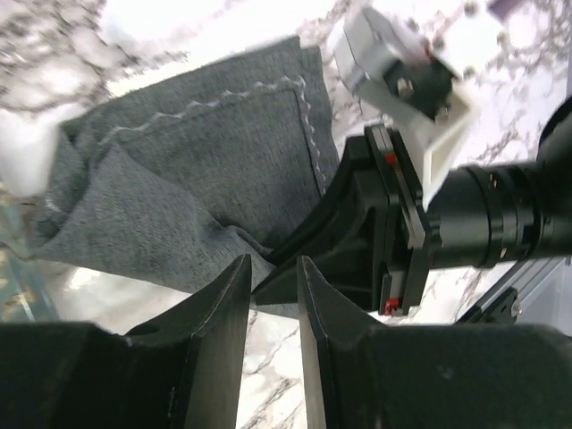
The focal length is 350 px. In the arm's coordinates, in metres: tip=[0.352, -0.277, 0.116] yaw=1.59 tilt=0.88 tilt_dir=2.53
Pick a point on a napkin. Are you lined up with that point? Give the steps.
Napkin: pixel (206, 179)
Going straight down, the gripper lands at: (203, 228)
Gap right in the image ≈ 0.011 m
Gap up in the image ≈ 0.029 m
Image right, in the arm's axes = (cos(yaw), sin(yaw)) = (cos(1.59), sin(1.59)) = (-0.019, 1.000)
Image up, in the arm's axes = (-sin(yaw), cos(yaw)) = (-1.000, -0.019)
Move = gap right × image right + gap up × image up = 0.011 × (-0.019, 1.000) + 0.029 × (-1.000, -0.019) = (-0.029, 0.010) m
Target = tip + move = (0.352, -0.277) + (-0.029, 0.010) = (0.323, -0.267) m
Distance to move = √((-0.029)² + 0.010²) = 0.031 m
Lined up (within 0.02 m)? 0.031 ≥ 0.02, so no
